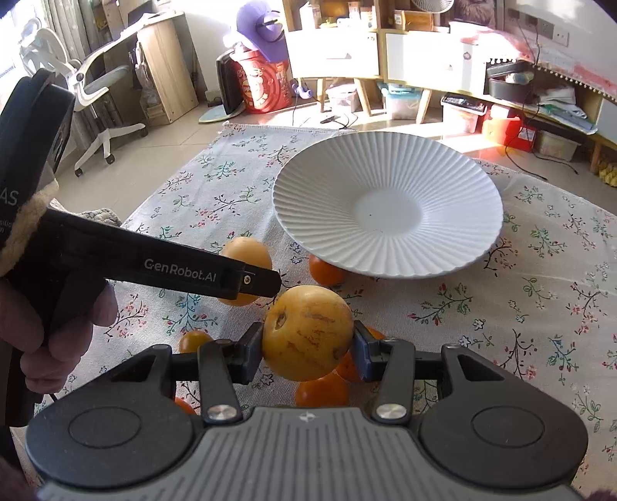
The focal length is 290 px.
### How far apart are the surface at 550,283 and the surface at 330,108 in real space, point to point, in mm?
It's about 1232 mm.

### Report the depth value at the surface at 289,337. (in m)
Estimated at 0.113 m.

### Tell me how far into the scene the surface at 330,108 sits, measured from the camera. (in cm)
I'd say 118.2 cm.

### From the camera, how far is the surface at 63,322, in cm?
I'd estimate 8.9 cm.

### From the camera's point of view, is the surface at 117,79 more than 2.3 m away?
nope

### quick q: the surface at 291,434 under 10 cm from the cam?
yep

